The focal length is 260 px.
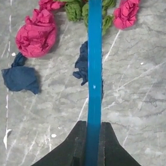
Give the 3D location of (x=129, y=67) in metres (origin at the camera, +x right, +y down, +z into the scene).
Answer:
(0.066, -0.021, 0.353)

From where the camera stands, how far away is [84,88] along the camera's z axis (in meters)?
0.377

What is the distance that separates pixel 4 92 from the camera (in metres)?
0.424

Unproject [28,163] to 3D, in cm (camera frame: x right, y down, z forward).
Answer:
(-8.6, 12.9, 41.2)

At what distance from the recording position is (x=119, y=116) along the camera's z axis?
0.359 metres

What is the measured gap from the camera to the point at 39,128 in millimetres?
403

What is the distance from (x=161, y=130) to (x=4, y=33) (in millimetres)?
284

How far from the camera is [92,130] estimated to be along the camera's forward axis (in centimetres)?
12.1

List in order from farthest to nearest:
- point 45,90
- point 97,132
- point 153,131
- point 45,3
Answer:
1. point 45,90
2. point 45,3
3. point 153,131
4. point 97,132

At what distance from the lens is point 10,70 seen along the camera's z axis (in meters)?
0.394

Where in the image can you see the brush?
(93, 60)

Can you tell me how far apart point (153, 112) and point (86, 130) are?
0.788 ft

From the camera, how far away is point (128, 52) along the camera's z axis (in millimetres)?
353

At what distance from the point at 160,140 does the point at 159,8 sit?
7.05 inches

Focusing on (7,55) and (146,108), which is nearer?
(146,108)

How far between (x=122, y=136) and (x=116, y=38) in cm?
13.8

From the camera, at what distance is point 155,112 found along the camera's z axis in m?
0.342

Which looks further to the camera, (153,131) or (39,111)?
(39,111)

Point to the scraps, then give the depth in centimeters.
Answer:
[37,36], 37.5 centimeters
